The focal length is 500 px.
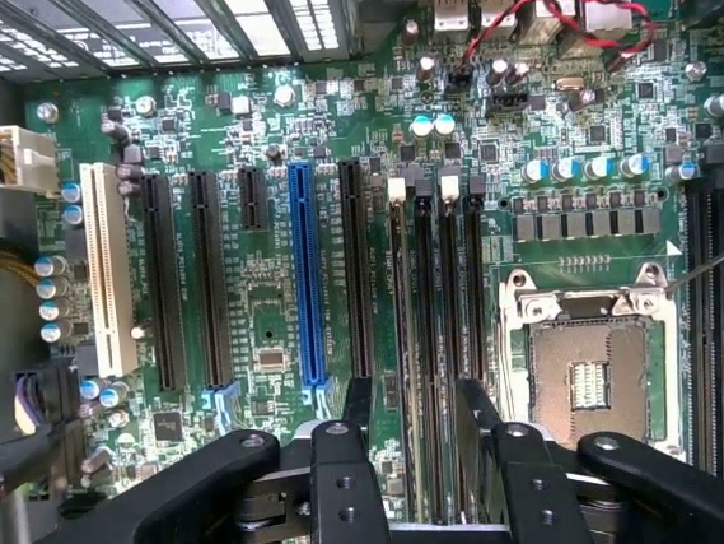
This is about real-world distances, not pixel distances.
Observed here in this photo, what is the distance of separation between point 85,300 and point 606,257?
0.729 ft

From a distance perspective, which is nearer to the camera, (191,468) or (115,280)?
(191,468)

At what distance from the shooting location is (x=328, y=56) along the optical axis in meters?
0.204

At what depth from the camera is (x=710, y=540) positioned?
0.075 meters

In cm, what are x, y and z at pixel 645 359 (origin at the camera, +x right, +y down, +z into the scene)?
(12.1, 3.7, 20.8)

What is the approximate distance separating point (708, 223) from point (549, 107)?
3.21 inches

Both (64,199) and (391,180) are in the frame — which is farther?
(64,199)

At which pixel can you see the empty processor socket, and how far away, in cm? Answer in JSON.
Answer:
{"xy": [593, 367], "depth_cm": 20.9}

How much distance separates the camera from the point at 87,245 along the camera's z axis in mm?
211

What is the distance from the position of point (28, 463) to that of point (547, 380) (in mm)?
191

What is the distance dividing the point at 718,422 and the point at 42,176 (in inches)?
11.83

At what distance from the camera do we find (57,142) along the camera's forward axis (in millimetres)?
213

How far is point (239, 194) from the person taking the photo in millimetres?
211

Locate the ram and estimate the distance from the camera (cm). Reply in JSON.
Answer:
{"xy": [405, 331], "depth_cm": 21.1}

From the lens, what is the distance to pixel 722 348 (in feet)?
0.673

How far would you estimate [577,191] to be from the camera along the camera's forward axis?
8.13 inches

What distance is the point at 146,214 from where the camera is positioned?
0.205 metres

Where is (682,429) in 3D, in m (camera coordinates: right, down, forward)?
(0.139, 0.068, 0.211)

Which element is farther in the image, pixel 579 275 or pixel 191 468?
pixel 579 275
